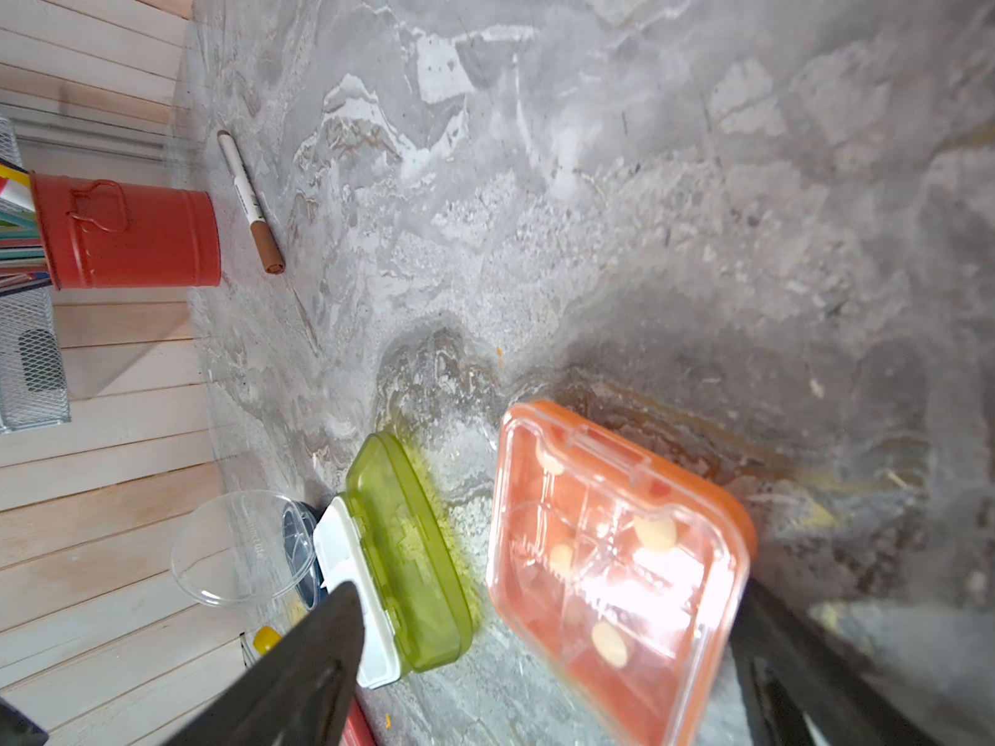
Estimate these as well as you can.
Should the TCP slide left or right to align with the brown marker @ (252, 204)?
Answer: left
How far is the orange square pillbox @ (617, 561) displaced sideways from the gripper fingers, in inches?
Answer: 0.6 in to the right
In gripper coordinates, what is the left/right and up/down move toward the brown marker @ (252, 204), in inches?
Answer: 8.5 in to the left and 2.1 in up
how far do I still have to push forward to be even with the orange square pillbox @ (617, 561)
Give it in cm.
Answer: roughly 0.6 cm
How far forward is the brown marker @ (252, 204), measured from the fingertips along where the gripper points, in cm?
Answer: roughly 25.2 cm
